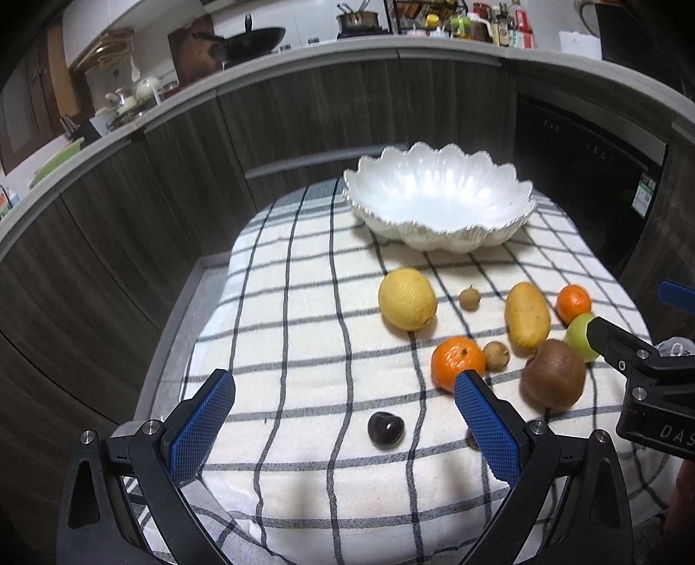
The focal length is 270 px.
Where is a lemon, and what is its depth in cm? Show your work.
Location: (406, 295)
Opposite edges: (395, 270), (417, 329)
Span in pixels = √((417 − 395)² + (329 − 270)²) = 63 px
Physical span ≈ 5.8 cm
Distance from the camera = focal length × physical span / span in pixels = 270 × 5.8 / 63 = 24.9 cm
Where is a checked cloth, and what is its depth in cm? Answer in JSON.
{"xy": [298, 481], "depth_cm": 17.4}
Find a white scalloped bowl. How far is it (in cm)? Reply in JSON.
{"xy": [423, 197], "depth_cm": 41.8}
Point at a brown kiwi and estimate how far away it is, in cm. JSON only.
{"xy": [554, 375], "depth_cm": 15.3}
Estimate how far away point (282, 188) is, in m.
0.912
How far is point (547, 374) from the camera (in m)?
0.156
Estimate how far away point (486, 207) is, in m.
0.374
